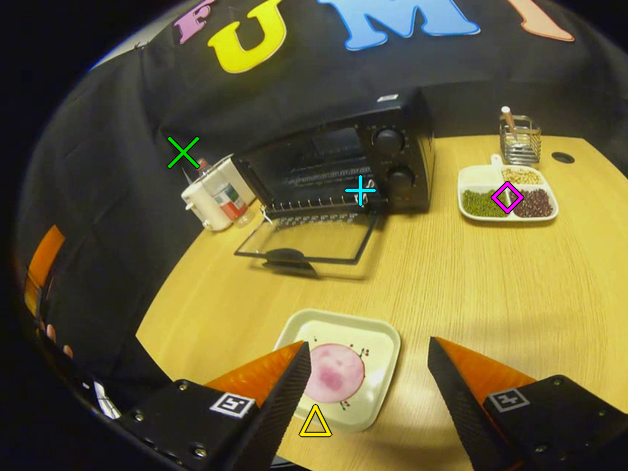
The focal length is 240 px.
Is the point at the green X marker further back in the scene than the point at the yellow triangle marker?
Yep

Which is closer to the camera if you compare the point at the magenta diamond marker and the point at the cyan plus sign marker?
The point at the magenta diamond marker

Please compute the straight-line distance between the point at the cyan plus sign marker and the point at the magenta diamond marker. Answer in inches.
Approx. 9.2 inches

